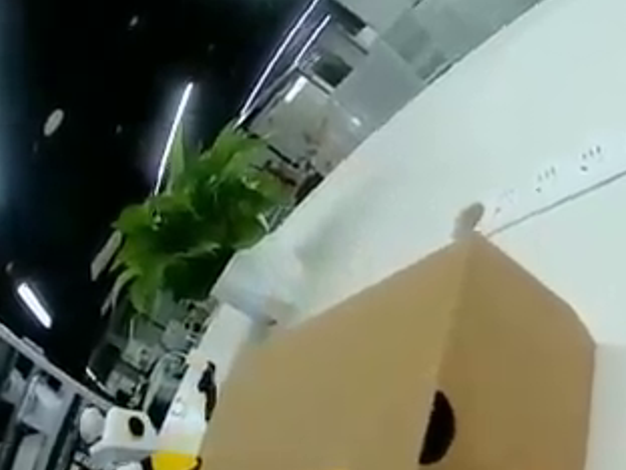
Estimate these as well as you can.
Quick one: depth of the surface at (257, 183), in m? 0.695m.
At what distance from the camera does the surface at (320, 396) appear, in m? 0.176m.
How far into the scene is the surface at (458, 436), counting from the camera, in m? 0.104m.
In this picture, how far from the camera is the surface at (205, 294), in m? 0.704m.
What's the distance to the surface at (245, 39) from the camera position, in m? 5.384m.
Camera-wise, the surface at (320, 278) or the surface at (596, 119), which is closer? The surface at (596, 119).
